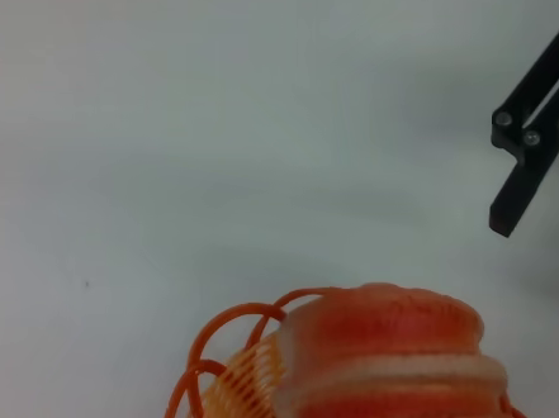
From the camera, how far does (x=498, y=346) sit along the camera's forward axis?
1.013 ft

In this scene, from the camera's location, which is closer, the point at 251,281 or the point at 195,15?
the point at 251,281

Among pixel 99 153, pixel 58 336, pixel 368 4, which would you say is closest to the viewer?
pixel 58 336

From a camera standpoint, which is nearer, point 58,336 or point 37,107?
point 58,336

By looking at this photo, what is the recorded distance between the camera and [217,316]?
31.0cm

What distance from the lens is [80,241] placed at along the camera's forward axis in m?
0.333

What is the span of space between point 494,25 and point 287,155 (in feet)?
0.453

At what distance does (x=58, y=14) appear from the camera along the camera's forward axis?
414mm

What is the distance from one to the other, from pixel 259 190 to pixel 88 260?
0.269 ft

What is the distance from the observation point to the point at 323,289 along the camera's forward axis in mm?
318

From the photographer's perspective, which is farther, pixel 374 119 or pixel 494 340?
pixel 374 119

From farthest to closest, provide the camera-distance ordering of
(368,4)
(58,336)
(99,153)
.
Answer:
1. (368,4)
2. (99,153)
3. (58,336)

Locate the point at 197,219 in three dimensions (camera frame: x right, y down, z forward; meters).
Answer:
(-0.036, 0.005, 0.340)

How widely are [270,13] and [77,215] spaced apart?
0.514 feet

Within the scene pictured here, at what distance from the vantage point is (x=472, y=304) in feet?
1.045

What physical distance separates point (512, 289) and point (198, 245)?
0.433 feet

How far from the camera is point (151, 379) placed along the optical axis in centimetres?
29.8

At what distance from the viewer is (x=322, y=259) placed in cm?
33.0

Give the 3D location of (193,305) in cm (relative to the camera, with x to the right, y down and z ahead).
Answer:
(-3.6, 4.0, 31.6)

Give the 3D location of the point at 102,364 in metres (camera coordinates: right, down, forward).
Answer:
(-0.070, 0.061, 0.301)

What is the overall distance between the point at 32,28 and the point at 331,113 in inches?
6.54

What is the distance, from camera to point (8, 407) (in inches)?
11.42

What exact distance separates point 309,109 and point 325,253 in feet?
0.270
